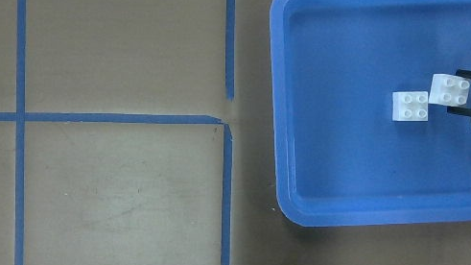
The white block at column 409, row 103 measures 3.6 centimetres across.
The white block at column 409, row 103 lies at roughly 48.6 centimetres from the camera.
